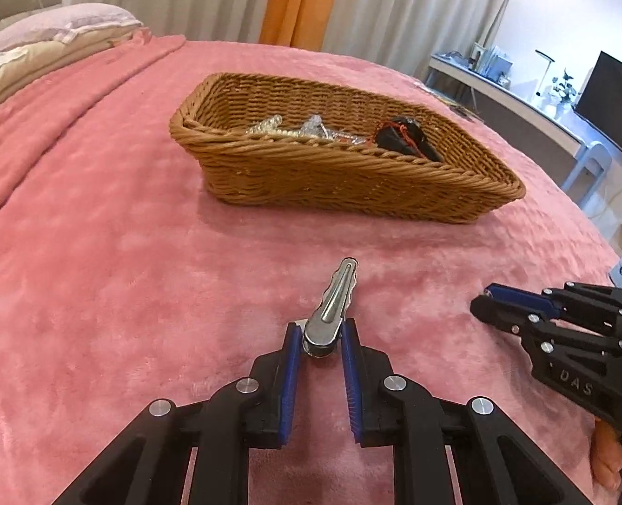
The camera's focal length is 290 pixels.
The camera is separated from the spot at 448,213 by 22.1 cm.
The camera is separated from the spot at 278,252 by 16.8 cm.
The camera is separated from the spot at 190,356 by 11.2 cm.
The camera is separated from the spot at 234,85 by 25.3 cm.
